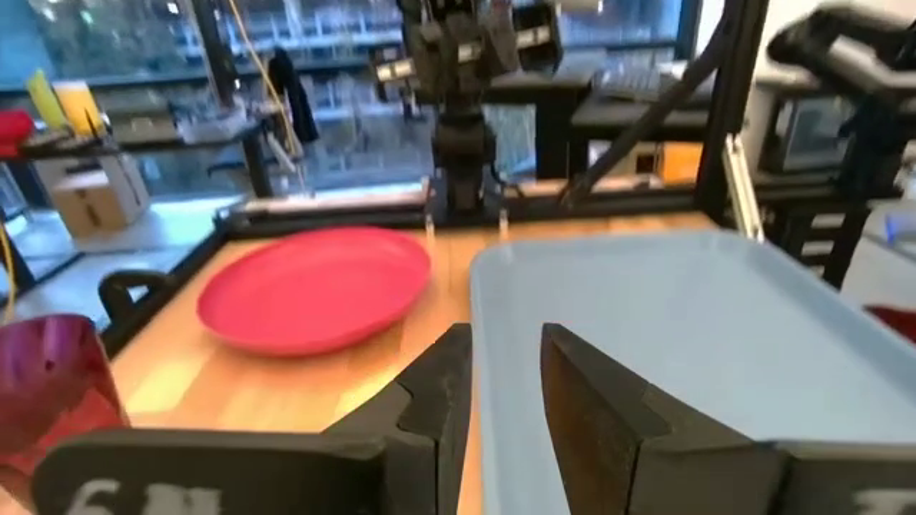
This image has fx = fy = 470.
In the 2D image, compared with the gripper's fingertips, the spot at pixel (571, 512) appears lower.
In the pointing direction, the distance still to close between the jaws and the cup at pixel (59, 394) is 13.8 cm.
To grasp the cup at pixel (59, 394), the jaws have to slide left.
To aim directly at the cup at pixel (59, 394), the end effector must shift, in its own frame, down.
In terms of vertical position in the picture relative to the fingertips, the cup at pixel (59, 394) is further down.
